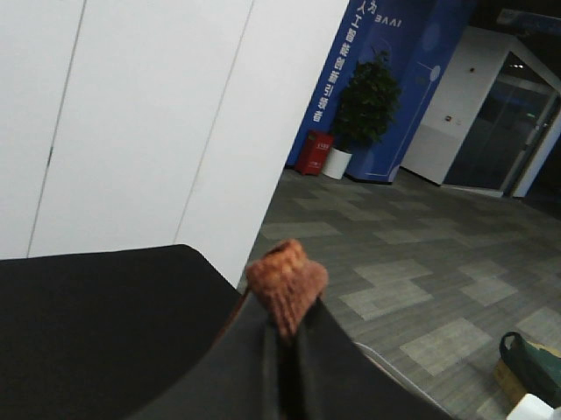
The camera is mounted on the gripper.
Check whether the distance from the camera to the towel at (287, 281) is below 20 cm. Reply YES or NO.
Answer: YES
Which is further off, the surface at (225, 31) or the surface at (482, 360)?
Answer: surface at (482, 360)
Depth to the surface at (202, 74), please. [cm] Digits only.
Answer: 115.5
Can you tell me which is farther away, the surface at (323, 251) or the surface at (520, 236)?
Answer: surface at (520, 236)
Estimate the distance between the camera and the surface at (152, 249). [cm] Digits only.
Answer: 123.2
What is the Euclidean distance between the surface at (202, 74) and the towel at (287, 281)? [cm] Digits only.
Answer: 113.2
